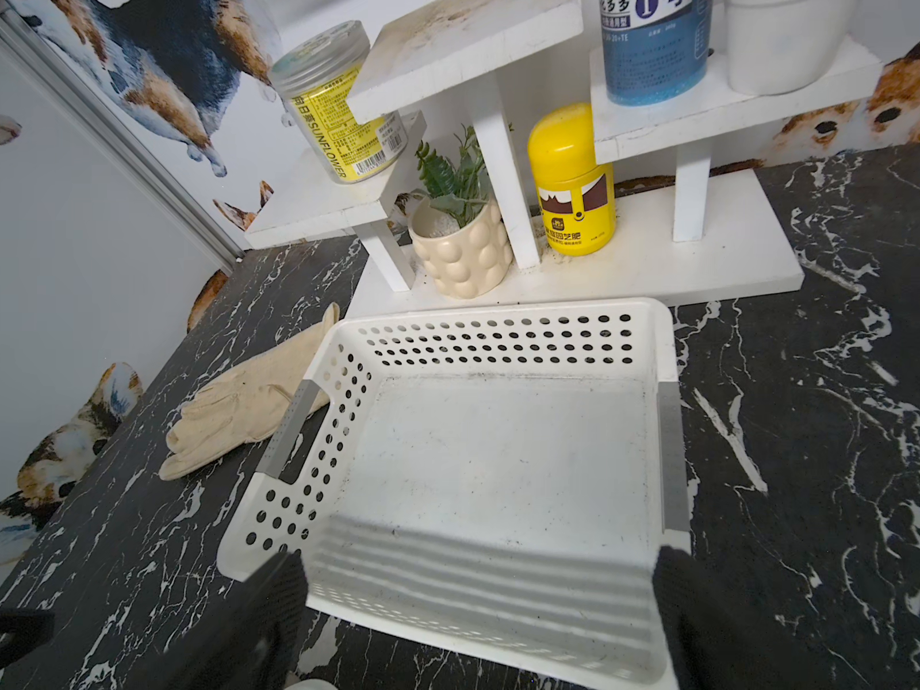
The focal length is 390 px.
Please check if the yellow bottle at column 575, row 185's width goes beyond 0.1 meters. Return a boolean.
False
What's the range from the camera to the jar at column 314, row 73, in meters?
0.293 meters
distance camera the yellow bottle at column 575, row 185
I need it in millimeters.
345 millimeters
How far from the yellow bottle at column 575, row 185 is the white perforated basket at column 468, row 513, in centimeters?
27.8 centimeters
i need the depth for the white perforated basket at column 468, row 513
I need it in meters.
0.310 meters
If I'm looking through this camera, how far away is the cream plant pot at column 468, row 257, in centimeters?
38.6 centimeters
